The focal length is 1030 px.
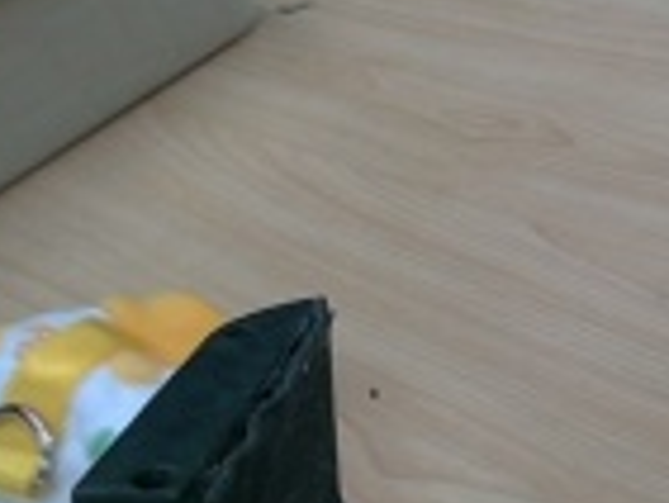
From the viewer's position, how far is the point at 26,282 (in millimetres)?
395

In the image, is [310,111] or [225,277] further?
[310,111]

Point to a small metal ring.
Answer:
(7,429)

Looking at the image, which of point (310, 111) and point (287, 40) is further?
point (287, 40)

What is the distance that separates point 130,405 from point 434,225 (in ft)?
0.509

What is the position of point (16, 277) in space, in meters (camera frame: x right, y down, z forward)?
(-0.110, 0.010, 0.400)

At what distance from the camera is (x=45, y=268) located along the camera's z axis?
0.400m

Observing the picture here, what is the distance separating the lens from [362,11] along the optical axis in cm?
50.5

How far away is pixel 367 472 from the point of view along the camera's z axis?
0.285 m

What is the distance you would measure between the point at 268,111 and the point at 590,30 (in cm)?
14.3

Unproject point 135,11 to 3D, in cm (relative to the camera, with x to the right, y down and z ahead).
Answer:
(-7.9, -9.9, 46.0)

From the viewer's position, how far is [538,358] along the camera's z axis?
0.301 metres

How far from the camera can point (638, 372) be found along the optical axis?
28.6 cm

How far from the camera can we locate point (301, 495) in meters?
0.090

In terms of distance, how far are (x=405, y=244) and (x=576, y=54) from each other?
0.133 m

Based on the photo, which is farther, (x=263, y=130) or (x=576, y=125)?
(x=263, y=130)

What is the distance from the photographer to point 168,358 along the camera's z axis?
0.851 feet

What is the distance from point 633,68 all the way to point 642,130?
4.6 centimetres
